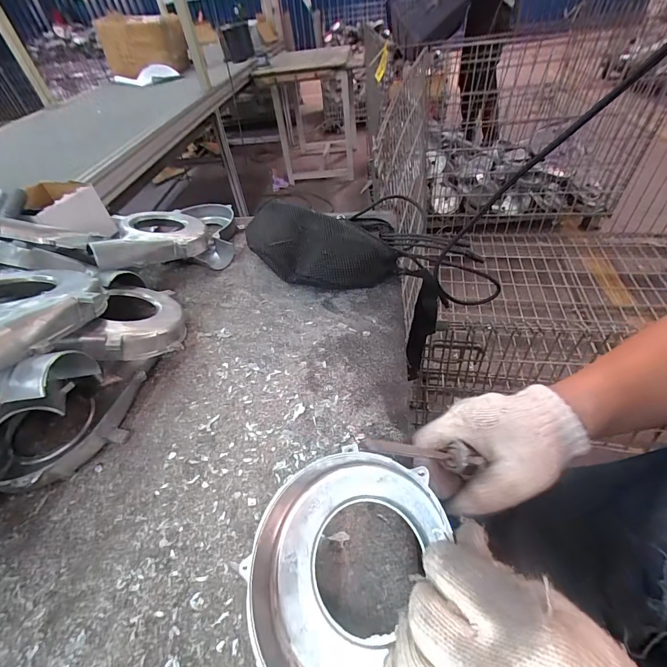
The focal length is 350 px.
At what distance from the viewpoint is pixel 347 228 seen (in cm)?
52.9

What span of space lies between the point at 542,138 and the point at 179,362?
1.838 metres

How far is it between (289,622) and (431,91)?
1.606m

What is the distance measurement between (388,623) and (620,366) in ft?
0.973

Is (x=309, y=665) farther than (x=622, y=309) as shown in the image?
No

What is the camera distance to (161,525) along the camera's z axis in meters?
0.317

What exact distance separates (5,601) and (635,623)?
19.00 inches

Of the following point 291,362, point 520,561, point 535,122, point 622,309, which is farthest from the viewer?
point 535,122

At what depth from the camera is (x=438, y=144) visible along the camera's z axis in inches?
62.14

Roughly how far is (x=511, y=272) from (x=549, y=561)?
136.0 cm

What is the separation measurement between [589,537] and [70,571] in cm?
45.2

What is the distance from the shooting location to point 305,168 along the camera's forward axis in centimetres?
260.9

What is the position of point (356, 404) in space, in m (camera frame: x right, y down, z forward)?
(0.025, 0.078, 0.388)

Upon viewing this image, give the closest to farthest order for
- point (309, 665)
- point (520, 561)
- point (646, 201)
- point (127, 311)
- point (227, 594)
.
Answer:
point (309, 665), point (227, 594), point (520, 561), point (127, 311), point (646, 201)

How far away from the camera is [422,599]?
18.6cm

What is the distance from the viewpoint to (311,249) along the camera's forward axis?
532 mm

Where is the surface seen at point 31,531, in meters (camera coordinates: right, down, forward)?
(-0.277, 0.181, 0.323)

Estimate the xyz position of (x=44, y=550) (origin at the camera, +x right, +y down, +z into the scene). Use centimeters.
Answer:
(-25.5, 19.1, 31.1)

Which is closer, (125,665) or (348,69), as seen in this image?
(125,665)

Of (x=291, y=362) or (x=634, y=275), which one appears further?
(x=634, y=275)

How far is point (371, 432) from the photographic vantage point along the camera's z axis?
362 mm

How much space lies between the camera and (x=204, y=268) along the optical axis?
1.966 ft

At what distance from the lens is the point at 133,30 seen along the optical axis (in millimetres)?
1879
